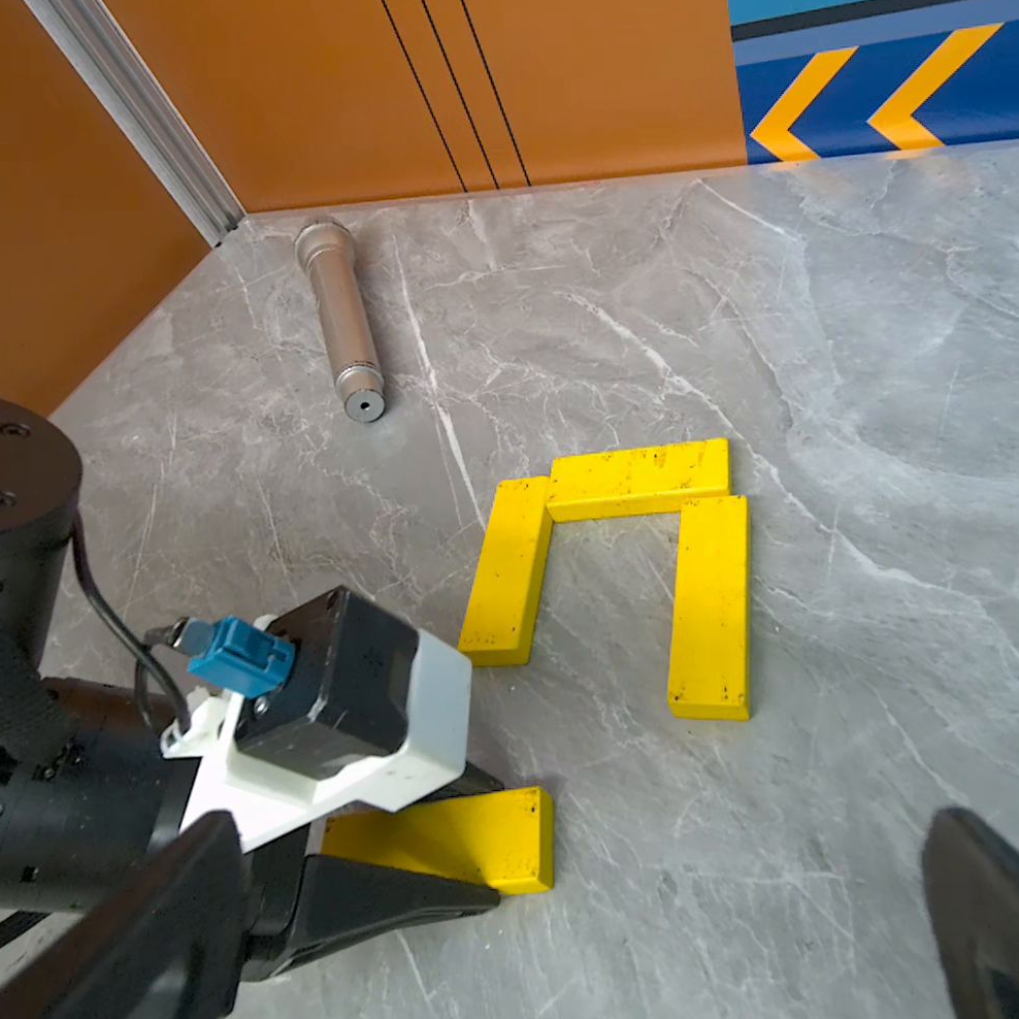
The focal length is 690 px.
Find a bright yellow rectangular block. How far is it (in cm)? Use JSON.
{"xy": [628, 481], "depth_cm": 33.7}
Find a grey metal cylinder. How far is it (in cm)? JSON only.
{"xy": [326, 249], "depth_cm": 55.2}
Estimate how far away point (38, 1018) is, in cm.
6.3
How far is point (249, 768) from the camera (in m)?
0.157
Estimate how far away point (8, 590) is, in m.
0.156
